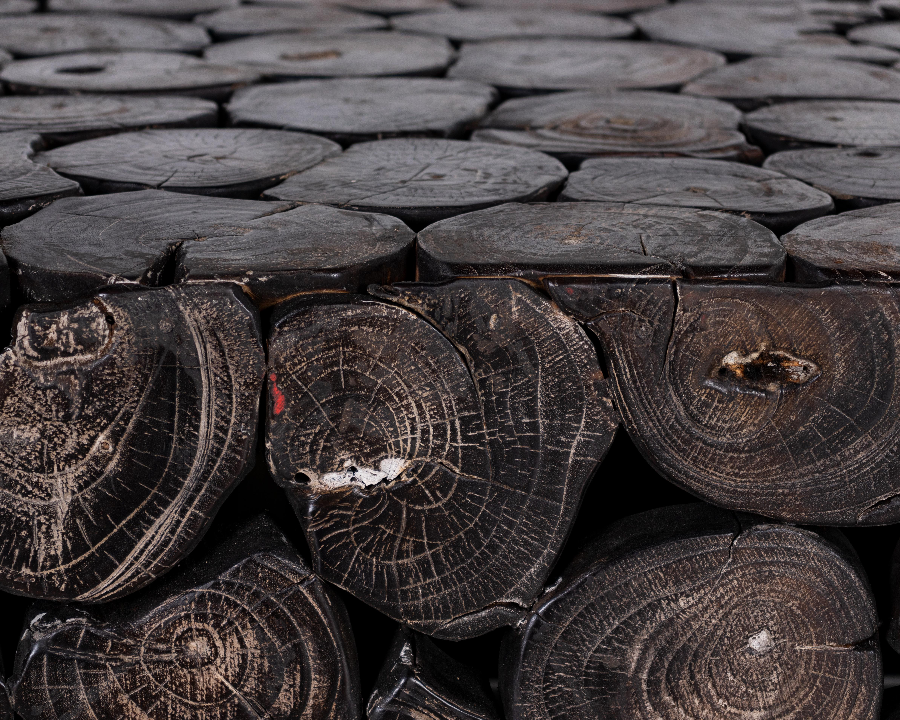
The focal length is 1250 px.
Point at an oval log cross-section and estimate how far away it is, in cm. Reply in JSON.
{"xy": [435, 444], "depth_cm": 42.1}
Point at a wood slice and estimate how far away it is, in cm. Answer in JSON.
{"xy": [597, 243], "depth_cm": 42.6}
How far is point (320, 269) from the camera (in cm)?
40.4
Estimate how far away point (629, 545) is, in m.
0.43
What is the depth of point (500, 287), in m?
0.40
